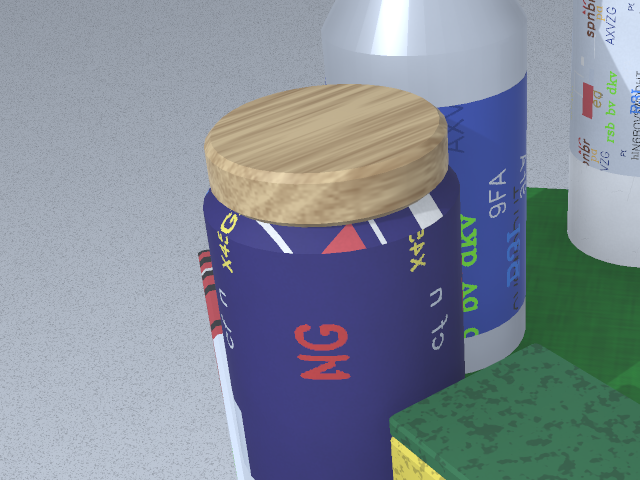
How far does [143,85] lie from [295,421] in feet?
7.906

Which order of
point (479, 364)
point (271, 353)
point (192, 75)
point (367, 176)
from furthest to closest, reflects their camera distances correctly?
point (192, 75) > point (479, 364) > point (271, 353) > point (367, 176)

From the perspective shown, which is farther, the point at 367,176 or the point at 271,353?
the point at 271,353

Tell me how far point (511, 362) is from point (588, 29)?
15.1cm

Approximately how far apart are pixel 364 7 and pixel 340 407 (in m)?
0.122

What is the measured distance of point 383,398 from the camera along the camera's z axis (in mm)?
282

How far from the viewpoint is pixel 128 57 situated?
2831 millimetres

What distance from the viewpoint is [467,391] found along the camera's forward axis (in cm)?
28.9

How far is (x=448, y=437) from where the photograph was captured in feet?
0.893

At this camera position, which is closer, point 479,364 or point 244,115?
point 244,115

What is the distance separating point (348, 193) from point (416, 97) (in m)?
0.052

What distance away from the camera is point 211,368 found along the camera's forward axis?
1501mm

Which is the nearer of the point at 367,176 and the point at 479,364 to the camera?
the point at 367,176

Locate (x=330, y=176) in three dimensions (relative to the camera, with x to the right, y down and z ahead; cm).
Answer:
(0.3, -1.5, 25.4)

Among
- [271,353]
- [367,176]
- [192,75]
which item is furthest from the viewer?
[192,75]

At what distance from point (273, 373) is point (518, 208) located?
0.373ft

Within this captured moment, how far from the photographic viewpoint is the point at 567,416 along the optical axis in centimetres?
27.5

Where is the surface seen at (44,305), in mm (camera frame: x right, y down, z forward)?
(-451, 107, 1701)

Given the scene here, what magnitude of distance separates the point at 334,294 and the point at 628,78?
0.176 m

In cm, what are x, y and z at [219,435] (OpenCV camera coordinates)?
(-13.2, 25.7, 136.5)

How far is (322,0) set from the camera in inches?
124.32

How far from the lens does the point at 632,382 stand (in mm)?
352

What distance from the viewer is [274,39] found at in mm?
2856
